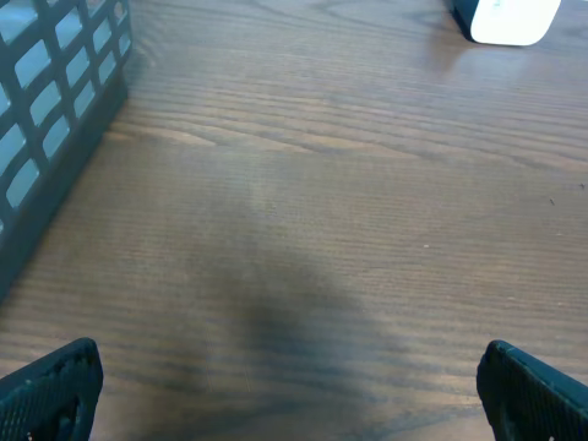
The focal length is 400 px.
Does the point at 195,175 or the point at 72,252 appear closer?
the point at 72,252

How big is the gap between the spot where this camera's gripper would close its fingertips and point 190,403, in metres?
0.118

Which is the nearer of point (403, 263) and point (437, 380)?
point (437, 380)

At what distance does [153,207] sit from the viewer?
0.843 feet

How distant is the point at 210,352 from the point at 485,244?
0.621ft

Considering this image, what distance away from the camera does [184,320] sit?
0.214m

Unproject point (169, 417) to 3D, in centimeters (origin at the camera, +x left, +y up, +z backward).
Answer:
(5.8, -9.2, -18.4)

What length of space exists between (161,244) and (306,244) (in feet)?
0.294

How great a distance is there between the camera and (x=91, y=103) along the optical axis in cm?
25.1

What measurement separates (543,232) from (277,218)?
18.6 centimetres

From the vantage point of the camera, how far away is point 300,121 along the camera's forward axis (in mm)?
324

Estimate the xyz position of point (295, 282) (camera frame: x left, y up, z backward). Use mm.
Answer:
(-1, -36, -234)

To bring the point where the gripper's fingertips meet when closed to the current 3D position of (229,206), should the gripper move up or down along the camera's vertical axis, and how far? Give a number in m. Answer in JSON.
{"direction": "up", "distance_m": 0.043}

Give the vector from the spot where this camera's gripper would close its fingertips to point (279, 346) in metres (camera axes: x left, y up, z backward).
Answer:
(0.005, -0.033, -0.115)

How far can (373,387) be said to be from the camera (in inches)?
7.96

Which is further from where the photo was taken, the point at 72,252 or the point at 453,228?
the point at 453,228

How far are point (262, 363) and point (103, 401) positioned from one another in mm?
77

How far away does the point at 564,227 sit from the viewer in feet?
0.928

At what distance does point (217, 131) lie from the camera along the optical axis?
0.307 metres

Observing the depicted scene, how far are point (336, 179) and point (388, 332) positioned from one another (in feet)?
0.382

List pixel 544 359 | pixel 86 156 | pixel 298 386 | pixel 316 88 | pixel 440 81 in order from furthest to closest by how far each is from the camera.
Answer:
pixel 440 81, pixel 316 88, pixel 86 156, pixel 544 359, pixel 298 386

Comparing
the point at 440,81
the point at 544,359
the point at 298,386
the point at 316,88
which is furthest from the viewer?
the point at 440,81

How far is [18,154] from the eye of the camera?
18.3 cm

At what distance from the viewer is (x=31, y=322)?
204 millimetres

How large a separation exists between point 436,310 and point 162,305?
0.156 metres

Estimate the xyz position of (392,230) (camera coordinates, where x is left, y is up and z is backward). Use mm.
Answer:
(-65, -7, -266)

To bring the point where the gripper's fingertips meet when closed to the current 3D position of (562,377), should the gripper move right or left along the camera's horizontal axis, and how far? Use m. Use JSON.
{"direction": "right", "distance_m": 0.052}
